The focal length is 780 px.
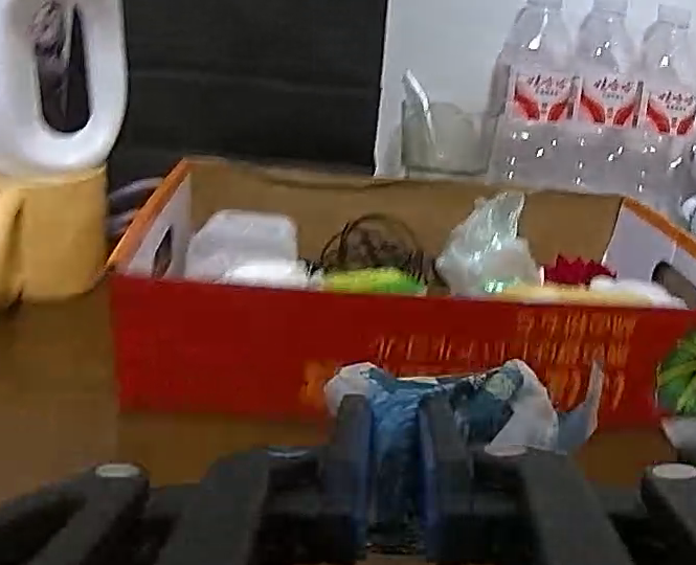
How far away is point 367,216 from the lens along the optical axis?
1.850ft

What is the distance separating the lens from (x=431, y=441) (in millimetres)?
114

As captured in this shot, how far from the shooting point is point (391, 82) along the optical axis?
0.71 meters

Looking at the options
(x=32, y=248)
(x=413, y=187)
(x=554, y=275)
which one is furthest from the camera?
(x=413, y=187)

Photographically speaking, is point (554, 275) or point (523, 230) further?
point (523, 230)

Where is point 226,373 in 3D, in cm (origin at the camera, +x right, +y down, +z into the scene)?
(-5.5, 4.1, 35.4)

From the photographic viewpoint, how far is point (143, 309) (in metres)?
0.34

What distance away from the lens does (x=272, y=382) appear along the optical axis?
35.7 centimetres

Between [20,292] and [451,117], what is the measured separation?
1.383ft

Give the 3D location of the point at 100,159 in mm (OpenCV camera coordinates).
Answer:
(-157, -76, 473)

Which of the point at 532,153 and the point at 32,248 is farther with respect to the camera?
the point at 532,153

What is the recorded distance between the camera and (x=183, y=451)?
337 millimetres

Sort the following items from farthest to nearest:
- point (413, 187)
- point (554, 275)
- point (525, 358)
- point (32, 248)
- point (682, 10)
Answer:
point (682, 10), point (413, 187), point (554, 275), point (32, 248), point (525, 358)

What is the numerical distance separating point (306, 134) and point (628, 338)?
0.34 meters

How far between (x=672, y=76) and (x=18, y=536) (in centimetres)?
70.5

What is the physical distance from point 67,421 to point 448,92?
49.5cm

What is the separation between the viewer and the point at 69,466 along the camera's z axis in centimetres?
31.6

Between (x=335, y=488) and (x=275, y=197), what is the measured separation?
470 millimetres

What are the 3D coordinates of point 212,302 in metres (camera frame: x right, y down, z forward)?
(-0.059, 0.009, 0.339)

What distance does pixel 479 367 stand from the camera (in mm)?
357

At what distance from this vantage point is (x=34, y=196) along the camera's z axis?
44.1 cm

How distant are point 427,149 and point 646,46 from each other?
23.0cm

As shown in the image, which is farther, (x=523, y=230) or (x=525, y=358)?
(x=523, y=230)
